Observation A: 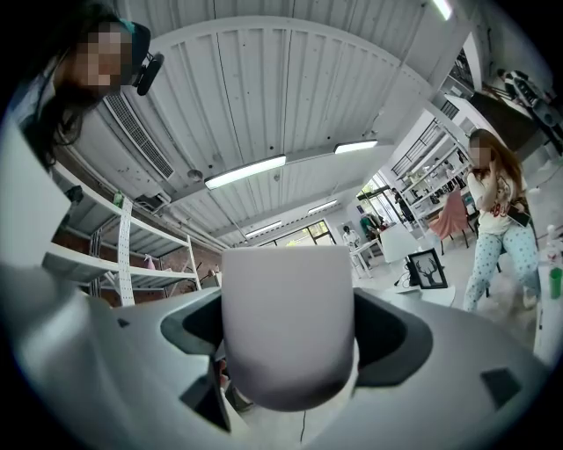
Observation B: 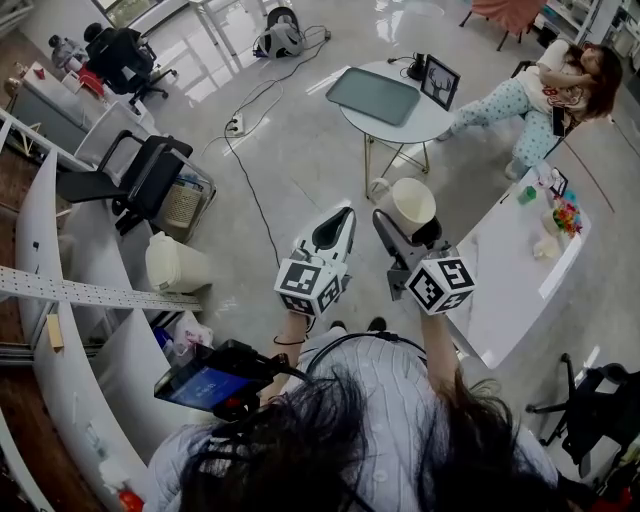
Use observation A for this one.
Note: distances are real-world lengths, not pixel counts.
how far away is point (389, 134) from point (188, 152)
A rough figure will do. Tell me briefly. roughly 15 feet
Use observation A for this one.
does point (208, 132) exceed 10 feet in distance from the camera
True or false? false
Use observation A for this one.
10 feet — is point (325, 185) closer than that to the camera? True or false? false
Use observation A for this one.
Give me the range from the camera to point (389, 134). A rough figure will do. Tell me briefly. 8 feet from the camera.
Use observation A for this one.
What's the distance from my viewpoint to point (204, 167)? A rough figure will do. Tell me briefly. Depth: 6 feet.
